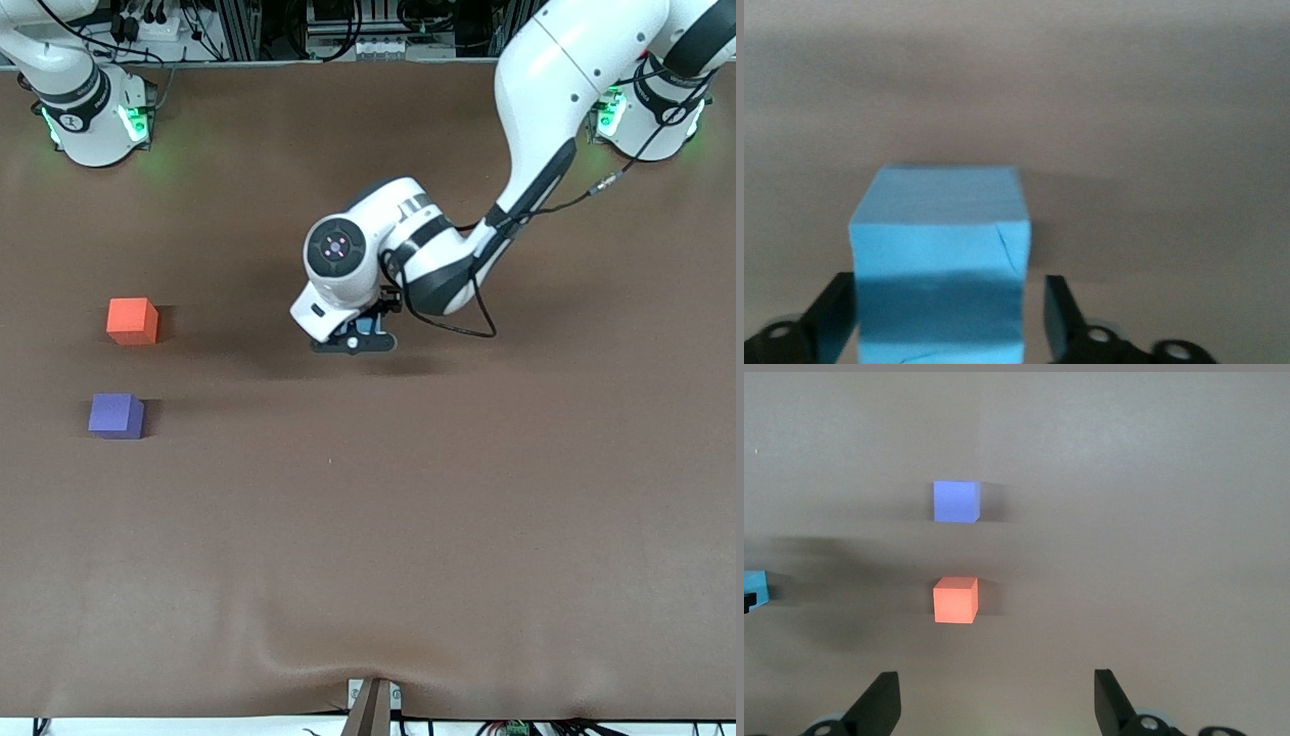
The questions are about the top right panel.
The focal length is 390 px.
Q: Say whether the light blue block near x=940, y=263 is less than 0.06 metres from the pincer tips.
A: Yes.
